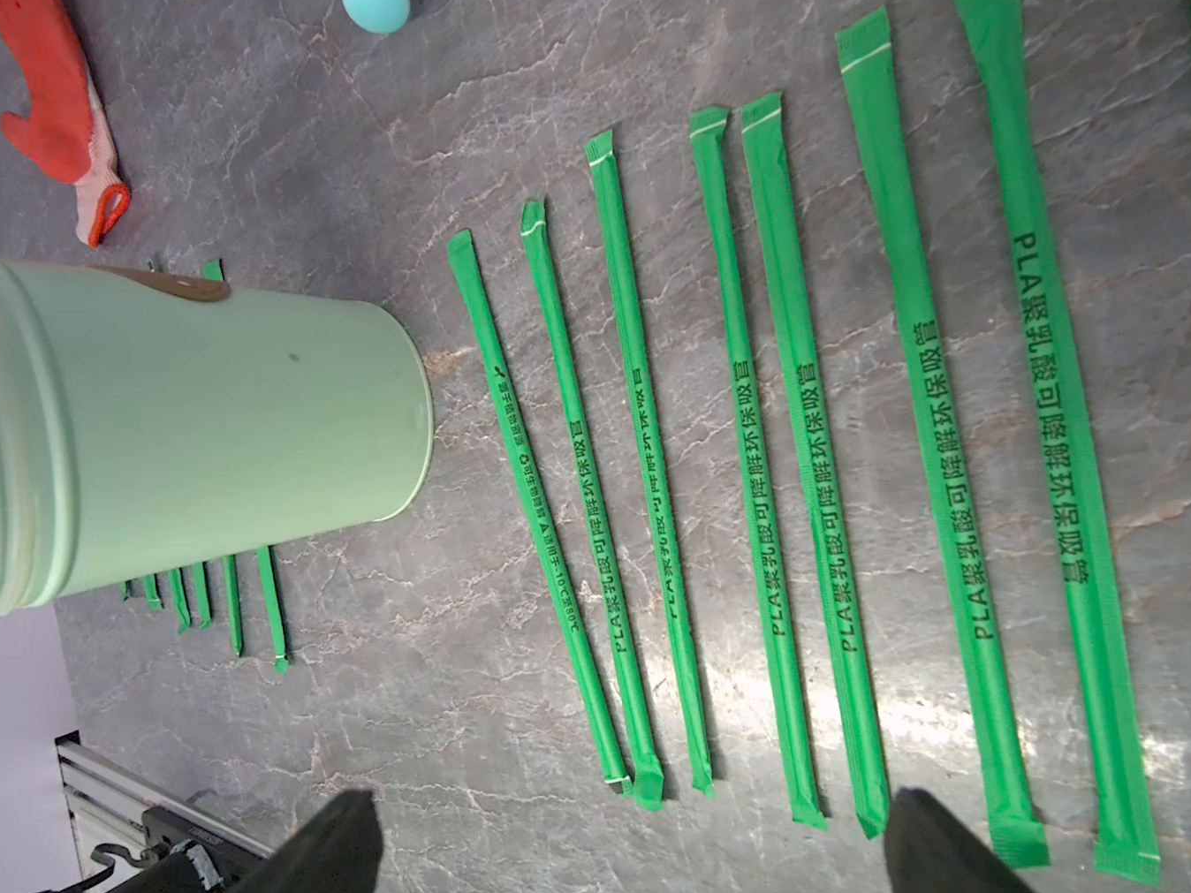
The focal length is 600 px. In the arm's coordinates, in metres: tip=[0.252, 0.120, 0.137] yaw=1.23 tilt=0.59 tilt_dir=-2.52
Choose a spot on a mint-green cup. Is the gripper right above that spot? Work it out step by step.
Mint-green cup: pixel (124, 430)
Where the gripper would land: (809, 600)
Error right in the image ≈ -0.182 m
Error up in the image ≈ 0.054 m
Image right, in the arm's axes = (cos(yaw), sin(yaw)) = (cos(1.23), sin(1.23)) = (0.334, 0.942)
Image up, in the arm's axes = (-sin(yaw), cos(yaw)) = (-0.942, 0.334)
Move = error right * image right + error up * image up = -0.182 * (0.334, 0.942) + 0.054 * (-0.942, 0.334) = (-0.112, -0.153) m
New position = tip + move = (0.252, 0.120) + (-0.112, -0.153) = (0.140, -0.033) m
Length of the move = sqrt((-0.112)^2 + (-0.153)^2) = 0.190 m
Lined up (within 0.02 m)? 0.190 >= 0.02, so no
